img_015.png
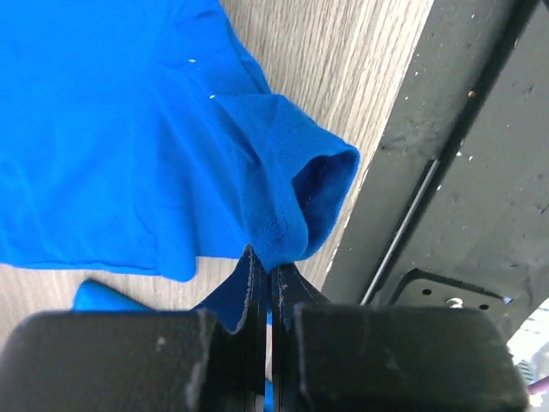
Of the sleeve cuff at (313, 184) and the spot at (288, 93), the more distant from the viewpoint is the spot at (288, 93).
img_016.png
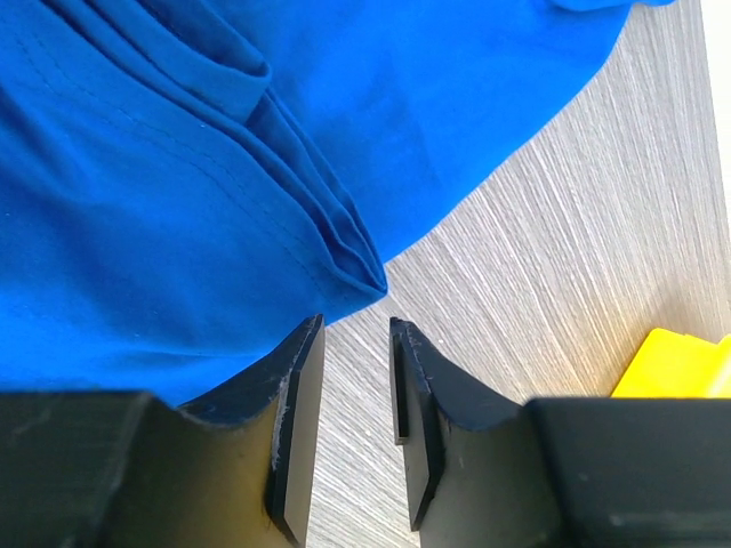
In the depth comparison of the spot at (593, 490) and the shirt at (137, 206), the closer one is the spot at (593, 490).
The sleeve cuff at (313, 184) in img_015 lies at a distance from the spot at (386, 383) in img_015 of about twelve centimetres.
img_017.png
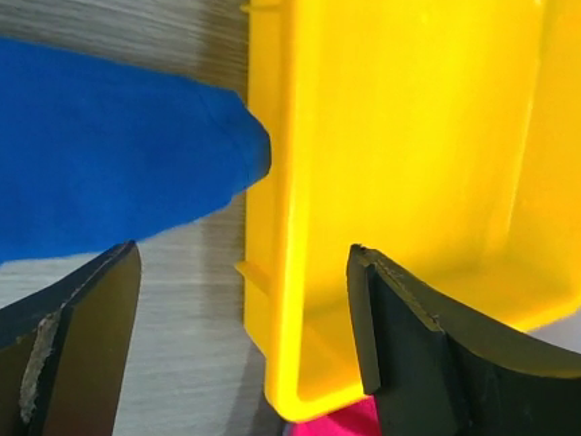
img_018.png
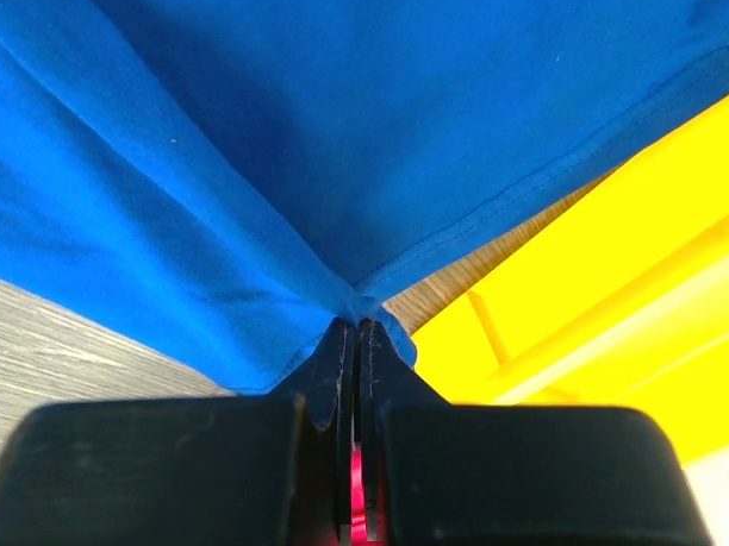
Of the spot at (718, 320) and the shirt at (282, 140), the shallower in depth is the shirt at (282, 140).
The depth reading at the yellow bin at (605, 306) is sixteen centimetres.
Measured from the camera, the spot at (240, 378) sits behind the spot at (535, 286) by three centimetres.
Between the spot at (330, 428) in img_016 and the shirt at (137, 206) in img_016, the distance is fifteen centimetres.
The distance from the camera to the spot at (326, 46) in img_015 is seventeen centimetres.
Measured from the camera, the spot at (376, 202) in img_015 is twenty-three centimetres away.
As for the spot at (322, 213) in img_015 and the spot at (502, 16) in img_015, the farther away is the spot at (502, 16) in img_015.
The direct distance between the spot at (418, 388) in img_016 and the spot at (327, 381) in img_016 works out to fourteen centimetres.
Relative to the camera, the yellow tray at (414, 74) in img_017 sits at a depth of thirty-one centimetres.
